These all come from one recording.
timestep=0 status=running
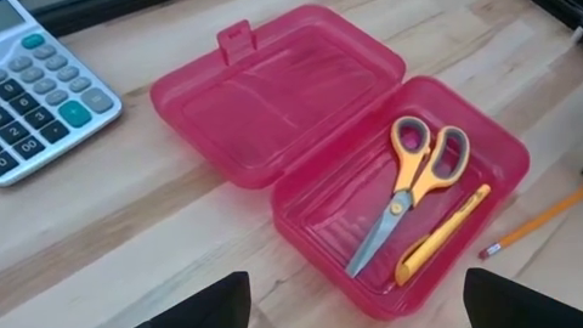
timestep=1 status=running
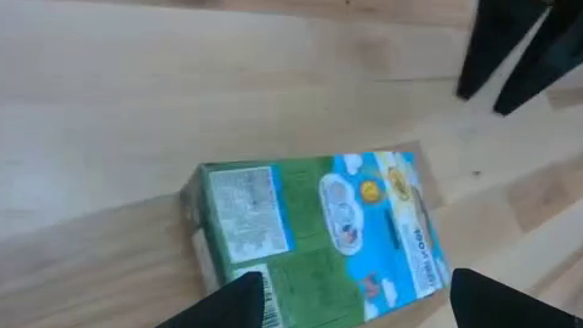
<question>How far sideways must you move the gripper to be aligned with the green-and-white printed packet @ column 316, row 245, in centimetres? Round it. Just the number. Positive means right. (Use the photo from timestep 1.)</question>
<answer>-1</answer>
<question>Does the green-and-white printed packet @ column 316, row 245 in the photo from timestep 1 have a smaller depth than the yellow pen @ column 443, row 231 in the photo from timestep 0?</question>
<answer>Yes.</answer>
